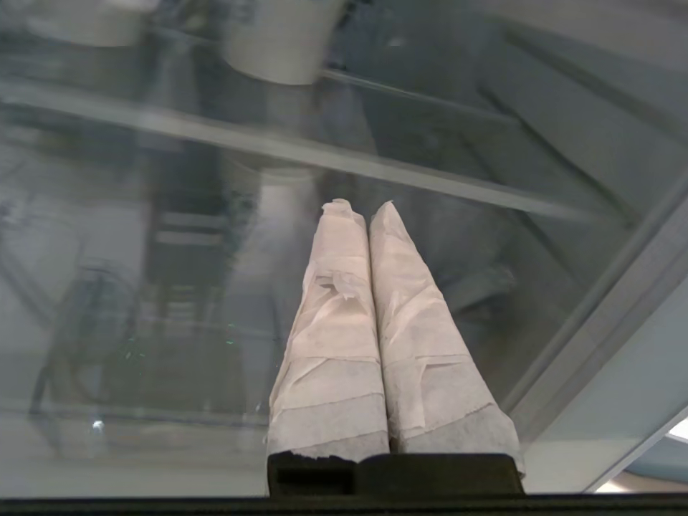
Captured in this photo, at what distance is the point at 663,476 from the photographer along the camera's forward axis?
373 millimetres

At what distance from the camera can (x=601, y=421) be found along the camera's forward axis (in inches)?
8.21

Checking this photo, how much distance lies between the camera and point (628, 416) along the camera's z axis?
20.1 cm

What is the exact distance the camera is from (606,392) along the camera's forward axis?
203 millimetres

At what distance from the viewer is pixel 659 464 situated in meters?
0.362

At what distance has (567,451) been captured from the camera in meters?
0.223

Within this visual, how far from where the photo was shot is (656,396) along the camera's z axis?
19.2 centimetres

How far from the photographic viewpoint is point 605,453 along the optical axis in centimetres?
21.4

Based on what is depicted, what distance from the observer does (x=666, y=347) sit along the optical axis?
0.600ft
